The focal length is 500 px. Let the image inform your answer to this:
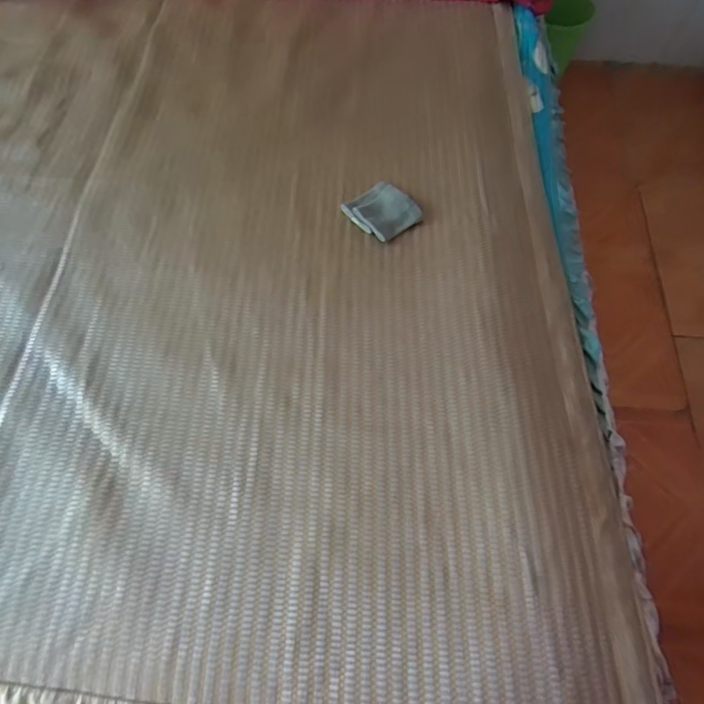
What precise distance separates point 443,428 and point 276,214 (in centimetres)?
51.1

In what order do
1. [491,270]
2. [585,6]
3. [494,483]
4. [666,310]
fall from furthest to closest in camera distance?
[585,6], [666,310], [491,270], [494,483]

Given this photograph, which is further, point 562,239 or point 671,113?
point 671,113

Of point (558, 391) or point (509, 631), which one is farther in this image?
point (558, 391)

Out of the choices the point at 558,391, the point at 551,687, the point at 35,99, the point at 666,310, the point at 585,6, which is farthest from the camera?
the point at 585,6

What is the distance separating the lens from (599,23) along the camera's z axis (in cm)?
170.6

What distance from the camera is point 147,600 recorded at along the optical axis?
635mm

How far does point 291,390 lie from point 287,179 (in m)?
0.460

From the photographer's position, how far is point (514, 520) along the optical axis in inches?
26.45

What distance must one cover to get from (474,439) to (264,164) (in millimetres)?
681

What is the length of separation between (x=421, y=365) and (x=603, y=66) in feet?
4.956

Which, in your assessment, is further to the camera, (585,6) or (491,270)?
(585,6)

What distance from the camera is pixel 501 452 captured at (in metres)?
0.721

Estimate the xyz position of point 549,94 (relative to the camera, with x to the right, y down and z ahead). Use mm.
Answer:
(438, -572, 1113)

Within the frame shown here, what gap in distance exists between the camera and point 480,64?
1131mm

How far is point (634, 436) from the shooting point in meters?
1.180

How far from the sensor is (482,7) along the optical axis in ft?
4.007

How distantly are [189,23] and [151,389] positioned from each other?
35.76 inches

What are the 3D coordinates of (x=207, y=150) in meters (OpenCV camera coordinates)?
(-0.296, -0.411, 1.022)

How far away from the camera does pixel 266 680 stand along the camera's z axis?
0.598 meters

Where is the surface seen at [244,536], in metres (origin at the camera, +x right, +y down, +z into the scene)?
(-0.146, 0.250, 0.678)

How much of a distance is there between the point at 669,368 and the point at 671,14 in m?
1.213

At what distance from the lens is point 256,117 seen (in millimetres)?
1075
